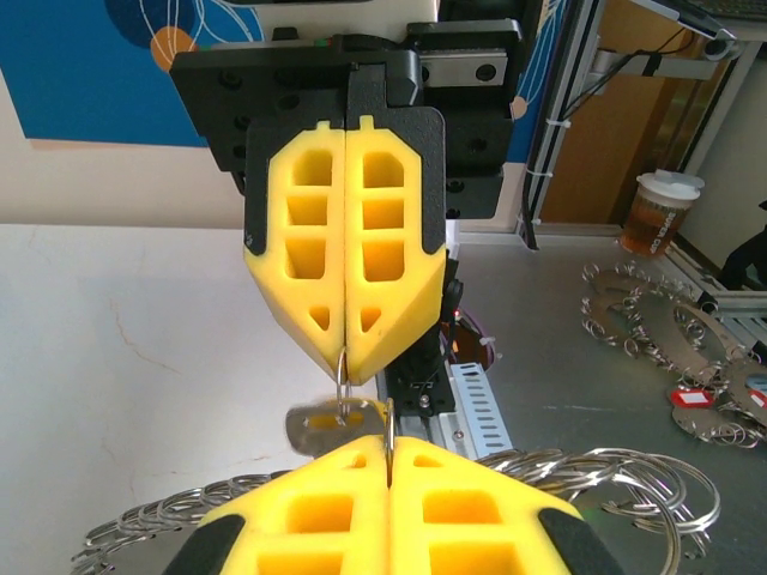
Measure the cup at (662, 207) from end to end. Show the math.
True size ≈ 14.2 cm
Edges: (649, 255), (673, 172)
Size in the image = √((673 - 649)² + (255 - 172)²) = 86 px
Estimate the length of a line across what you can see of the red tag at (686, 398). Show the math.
True size ≈ 5.0 cm
Edges: (670, 398), (713, 400)
Size in the image = √((713 - 670)² + (400 - 398)²) = 43 px
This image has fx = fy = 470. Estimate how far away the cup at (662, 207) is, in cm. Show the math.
Distance from the camera = focal length × true size / size in the image = 470 × 14.2 / 86 = 77.6 cm
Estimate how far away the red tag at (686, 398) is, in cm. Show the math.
Distance from the camera = focal length × true size / size in the image = 470 × 5.0 / 43 = 54.7 cm
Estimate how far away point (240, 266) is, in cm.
68.7
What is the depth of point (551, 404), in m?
0.527
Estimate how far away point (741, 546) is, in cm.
41.3
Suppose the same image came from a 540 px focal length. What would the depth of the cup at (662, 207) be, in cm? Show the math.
Distance from the camera = focal length × true size / size in the image = 540 × 14.2 / 86 = 89.2 cm
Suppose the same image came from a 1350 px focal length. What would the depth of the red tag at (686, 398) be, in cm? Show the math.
Distance from the camera = focal length × true size / size in the image = 1350 × 5.0 / 43 = 157.0 cm
